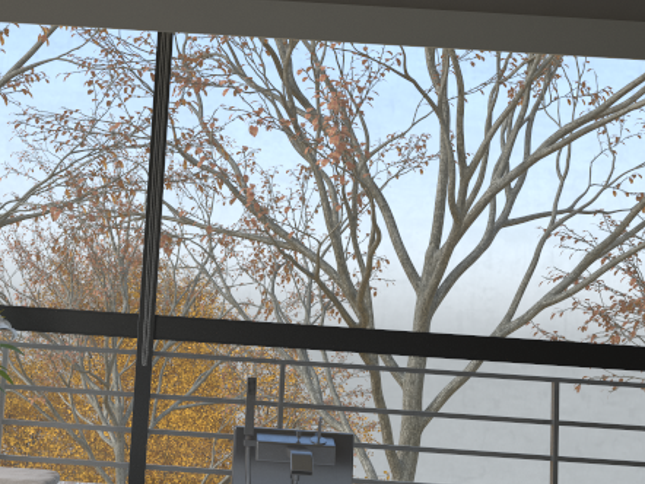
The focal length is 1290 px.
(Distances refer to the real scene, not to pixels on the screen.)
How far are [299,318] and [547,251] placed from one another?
1348mm

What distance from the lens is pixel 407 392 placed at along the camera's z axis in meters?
18.2

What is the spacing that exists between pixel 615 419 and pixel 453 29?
8.59 ft

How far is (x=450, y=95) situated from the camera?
716 centimetres

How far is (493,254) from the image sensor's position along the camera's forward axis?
6905 millimetres

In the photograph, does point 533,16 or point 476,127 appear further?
point 476,127

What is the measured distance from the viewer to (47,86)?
7.04 meters

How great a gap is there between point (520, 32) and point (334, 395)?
14427 mm

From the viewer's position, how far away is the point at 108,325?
4892 millimetres

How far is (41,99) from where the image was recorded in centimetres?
703

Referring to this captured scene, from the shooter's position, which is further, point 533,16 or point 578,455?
point 578,455

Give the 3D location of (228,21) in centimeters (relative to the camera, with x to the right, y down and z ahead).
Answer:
(-36, -86, 500)

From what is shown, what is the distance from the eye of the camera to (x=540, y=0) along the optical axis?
16.9 feet

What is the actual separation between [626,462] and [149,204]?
4580mm

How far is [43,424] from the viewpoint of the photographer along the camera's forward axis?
8265 mm

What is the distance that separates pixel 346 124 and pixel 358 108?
152 cm

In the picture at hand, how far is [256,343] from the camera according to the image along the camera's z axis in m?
4.95

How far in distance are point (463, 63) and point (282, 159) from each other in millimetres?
1174

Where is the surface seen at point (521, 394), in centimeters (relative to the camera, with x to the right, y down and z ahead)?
(99, 76, 677)

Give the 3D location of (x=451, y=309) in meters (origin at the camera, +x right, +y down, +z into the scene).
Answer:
(0.65, 0.34, 6.79)
